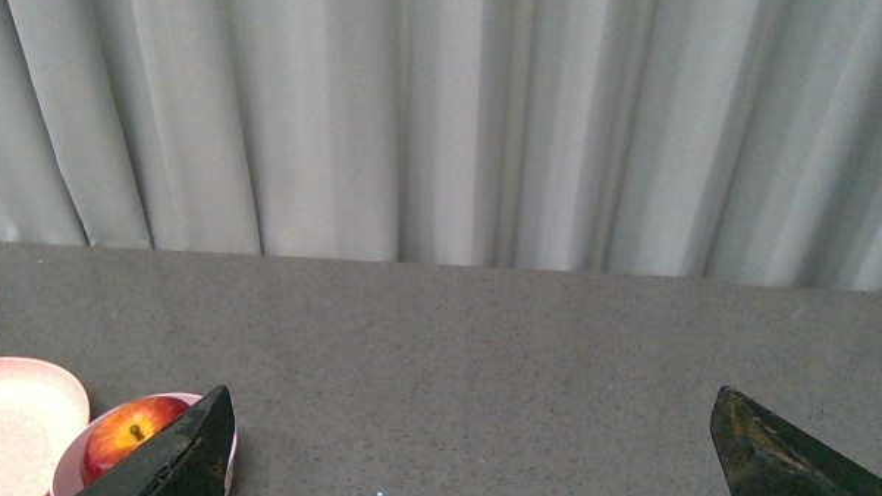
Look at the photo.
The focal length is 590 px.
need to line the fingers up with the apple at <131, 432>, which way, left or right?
left

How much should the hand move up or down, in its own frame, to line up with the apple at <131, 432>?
216 millimeters down

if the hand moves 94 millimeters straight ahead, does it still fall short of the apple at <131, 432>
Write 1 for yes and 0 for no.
1

